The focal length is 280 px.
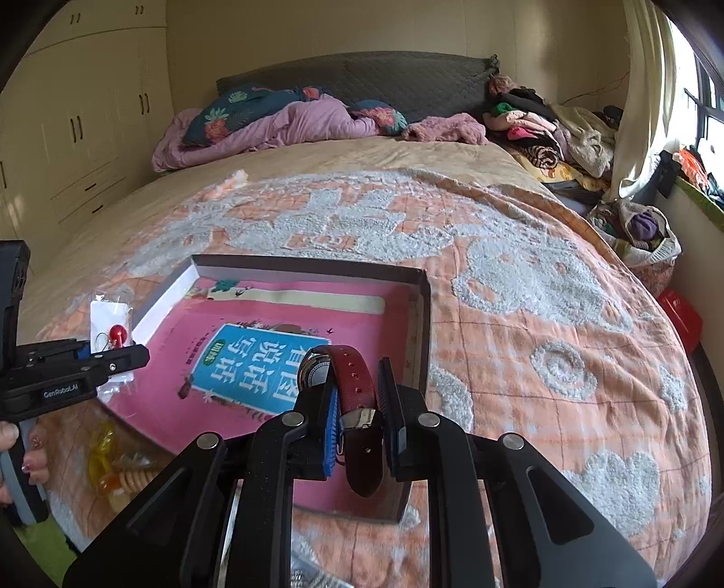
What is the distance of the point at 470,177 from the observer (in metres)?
0.67

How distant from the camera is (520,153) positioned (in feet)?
3.72

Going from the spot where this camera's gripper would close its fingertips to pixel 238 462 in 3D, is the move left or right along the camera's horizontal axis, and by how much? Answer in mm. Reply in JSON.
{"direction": "left", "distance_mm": 36}

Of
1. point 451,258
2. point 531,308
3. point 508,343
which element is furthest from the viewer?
point 451,258

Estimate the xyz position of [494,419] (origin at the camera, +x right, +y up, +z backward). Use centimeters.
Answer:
(10.2, -9.2, -17.7)

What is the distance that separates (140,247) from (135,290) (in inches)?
8.39

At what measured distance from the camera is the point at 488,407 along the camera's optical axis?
18.6 centimetres

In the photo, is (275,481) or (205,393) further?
(205,393)

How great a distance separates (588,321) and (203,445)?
0.36m

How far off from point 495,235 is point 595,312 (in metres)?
0.21

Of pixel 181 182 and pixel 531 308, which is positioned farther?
pixel 181 182

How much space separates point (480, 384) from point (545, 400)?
0.06m

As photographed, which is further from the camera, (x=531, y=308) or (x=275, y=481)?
(x=531, y=308)

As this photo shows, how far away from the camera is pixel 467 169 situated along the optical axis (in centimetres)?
74.1

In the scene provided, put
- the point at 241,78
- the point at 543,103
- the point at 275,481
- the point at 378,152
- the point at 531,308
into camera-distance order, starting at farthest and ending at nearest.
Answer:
1. the point at 241,78
2. the point at 543,103
3. the point at 378,152
4. the point at 531,308
5. the point at 275,481

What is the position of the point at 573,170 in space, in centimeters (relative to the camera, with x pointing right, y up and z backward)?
(113.8, 67.4, -104.1)

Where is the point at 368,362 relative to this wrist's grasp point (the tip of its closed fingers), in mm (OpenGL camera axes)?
(6, -19, -102)

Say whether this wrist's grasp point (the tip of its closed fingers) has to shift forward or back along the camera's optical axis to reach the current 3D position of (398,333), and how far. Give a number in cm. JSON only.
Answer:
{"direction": "forward", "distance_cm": 12.8}

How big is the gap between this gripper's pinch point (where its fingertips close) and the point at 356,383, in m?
0.03

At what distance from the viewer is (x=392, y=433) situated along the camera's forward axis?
74mm

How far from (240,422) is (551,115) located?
1.89m

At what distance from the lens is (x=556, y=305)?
273mm

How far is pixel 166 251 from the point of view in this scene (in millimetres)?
422

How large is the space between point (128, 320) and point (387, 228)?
0.37m

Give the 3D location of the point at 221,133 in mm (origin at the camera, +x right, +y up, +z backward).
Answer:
(-725, 862, -1146)

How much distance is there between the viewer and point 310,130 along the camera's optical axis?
1.21m

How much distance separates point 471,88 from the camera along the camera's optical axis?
134.7 centimetres
